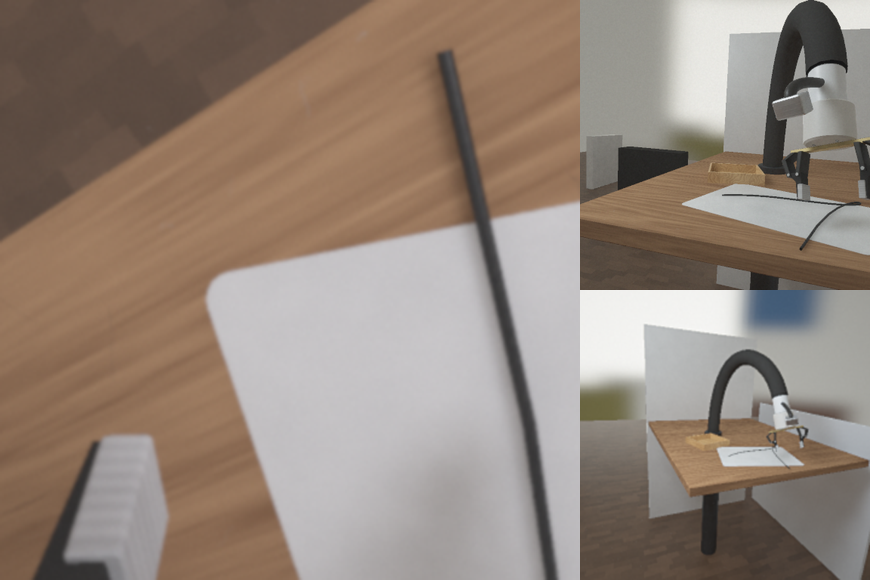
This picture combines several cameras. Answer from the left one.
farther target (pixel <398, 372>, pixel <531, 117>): Pixel <398, 372>.
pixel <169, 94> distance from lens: 913 millimeters.
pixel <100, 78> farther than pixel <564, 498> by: 758 millimeters.
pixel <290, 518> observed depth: 203 millimeters.
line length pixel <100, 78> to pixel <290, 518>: 842 millimeters.
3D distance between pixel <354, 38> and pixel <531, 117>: 42 millimeters.
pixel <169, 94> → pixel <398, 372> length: 805 millimeters.
